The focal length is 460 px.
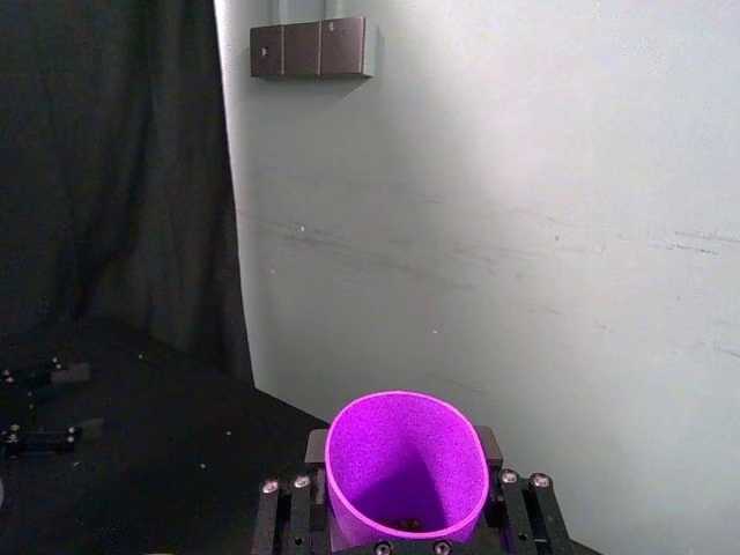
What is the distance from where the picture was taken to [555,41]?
24.62 inches

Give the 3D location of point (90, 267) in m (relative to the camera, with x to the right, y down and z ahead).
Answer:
(-0.540, -0.020, 0.876)

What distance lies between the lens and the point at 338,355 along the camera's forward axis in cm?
97.5

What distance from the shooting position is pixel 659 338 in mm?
635

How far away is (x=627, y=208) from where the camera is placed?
2.043 feet

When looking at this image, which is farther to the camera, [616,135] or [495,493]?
[616,135]

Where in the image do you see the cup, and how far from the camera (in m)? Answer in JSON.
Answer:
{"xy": [405, 476], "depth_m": 0.165}

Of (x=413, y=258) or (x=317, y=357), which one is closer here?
(x=413, y=258)

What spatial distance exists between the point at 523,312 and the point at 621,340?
0.476 feet

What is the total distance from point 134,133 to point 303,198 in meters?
0.339

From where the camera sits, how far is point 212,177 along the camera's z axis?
3.031ft

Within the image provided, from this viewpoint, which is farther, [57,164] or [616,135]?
[57,164]

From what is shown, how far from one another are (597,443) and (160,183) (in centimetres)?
92.5

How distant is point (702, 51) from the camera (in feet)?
1.777

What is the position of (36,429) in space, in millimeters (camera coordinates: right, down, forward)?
(-300, 136, 406)

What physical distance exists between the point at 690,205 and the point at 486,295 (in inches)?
12.16

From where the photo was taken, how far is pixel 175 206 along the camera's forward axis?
36.96 inches

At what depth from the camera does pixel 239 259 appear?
1061 millimetres
